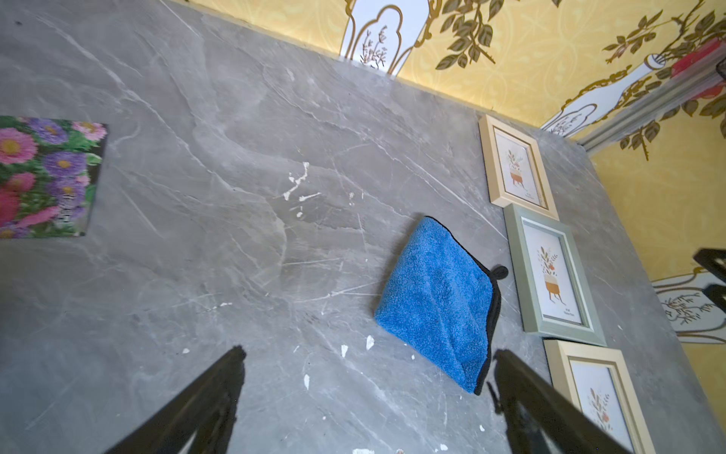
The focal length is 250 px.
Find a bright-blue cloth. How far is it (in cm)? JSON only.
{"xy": [436, 303], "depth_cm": 29.7}
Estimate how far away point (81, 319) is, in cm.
20.3
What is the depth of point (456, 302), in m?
0.30
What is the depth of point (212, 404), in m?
0.08
